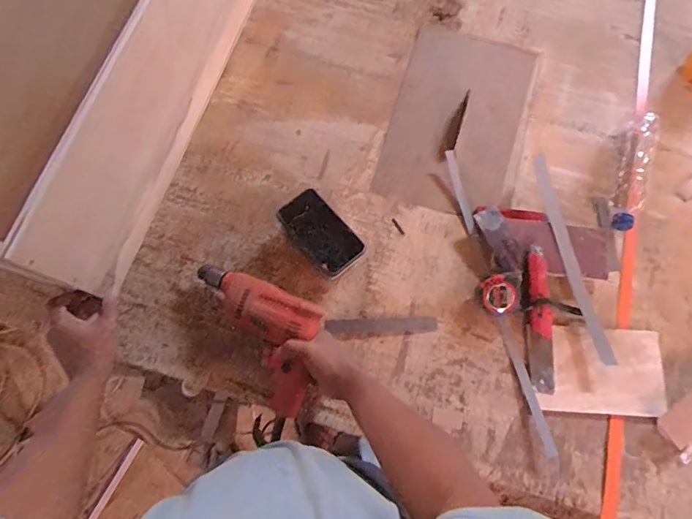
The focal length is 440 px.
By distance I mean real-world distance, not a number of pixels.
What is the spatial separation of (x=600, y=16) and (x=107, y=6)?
3.663 ft

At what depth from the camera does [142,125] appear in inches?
25.92

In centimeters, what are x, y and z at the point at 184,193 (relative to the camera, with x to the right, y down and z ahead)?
(-28.6, -11.7, 77.6)

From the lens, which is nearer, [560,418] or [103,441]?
[560,418]

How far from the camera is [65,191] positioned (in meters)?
0.559

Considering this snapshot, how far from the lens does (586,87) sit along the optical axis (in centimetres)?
85.5

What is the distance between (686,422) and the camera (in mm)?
662

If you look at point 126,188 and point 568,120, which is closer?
point 126,188

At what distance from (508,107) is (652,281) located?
0.406 metres

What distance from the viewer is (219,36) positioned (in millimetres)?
809

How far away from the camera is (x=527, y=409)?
2.227ft

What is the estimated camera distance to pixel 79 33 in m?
1.062

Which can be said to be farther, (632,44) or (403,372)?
(632,44)

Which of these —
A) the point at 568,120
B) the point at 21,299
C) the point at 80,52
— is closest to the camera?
the point at 21,299

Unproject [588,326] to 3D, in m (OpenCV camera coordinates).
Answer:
(0.386, 0.107, 0.698)

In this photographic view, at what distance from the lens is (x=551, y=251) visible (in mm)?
729

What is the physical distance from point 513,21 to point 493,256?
0.533 metres

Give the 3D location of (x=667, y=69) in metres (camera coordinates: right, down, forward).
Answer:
(0.645, -0.382, 0.879)

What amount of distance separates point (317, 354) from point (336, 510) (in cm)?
33.4

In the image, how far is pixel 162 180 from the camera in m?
0.757

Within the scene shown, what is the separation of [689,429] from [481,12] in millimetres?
850

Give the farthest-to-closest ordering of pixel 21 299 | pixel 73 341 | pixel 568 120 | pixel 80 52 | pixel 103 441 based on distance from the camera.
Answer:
pixel 103 441, pixel 80 52, pixel 568 120, pixel 21 299, pixel 73 341

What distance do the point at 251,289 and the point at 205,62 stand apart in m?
0.427
